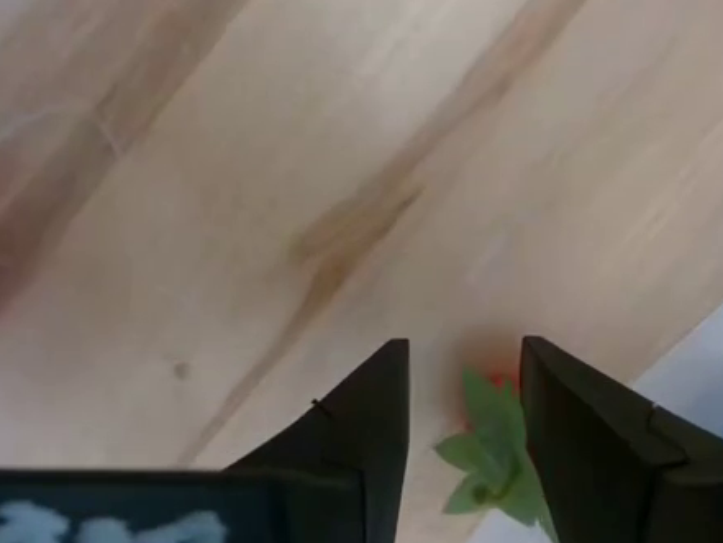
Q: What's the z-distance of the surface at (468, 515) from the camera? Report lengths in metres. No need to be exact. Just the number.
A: 0.15
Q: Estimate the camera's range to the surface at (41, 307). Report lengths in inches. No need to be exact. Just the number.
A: 4
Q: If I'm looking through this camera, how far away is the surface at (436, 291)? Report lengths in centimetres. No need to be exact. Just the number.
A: 12
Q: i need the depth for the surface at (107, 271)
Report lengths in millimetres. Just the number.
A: 103
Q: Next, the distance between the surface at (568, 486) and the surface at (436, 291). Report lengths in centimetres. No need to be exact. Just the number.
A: 5
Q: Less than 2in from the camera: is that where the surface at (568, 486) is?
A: No
